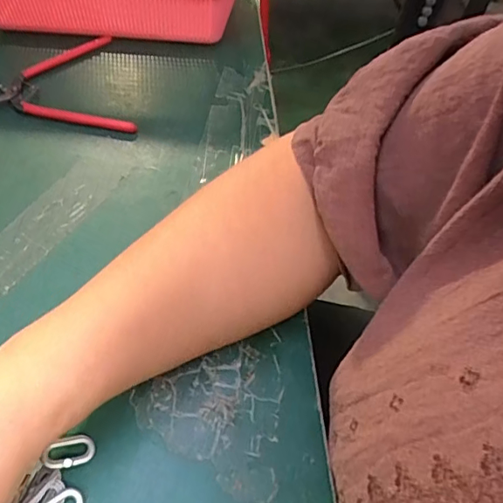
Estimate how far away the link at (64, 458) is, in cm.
25.6
